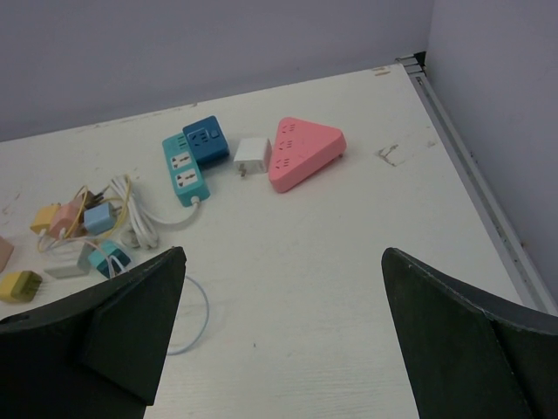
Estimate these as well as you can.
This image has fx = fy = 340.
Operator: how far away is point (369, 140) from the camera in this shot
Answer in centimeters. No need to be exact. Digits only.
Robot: 58
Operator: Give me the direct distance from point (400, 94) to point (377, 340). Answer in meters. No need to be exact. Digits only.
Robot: 0.46
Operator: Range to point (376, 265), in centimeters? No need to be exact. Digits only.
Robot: 44
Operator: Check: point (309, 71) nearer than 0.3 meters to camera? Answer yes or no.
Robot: No.
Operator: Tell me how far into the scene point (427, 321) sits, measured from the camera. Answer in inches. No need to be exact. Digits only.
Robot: 4
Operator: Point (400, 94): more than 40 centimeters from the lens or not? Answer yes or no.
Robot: Yes.
